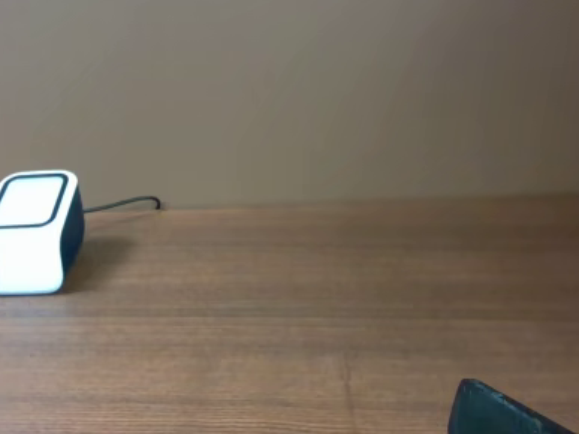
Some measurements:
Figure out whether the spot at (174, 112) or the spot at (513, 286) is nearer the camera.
spot at (513, 286)
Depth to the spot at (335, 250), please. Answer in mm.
522
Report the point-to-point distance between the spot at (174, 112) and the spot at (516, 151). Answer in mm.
413
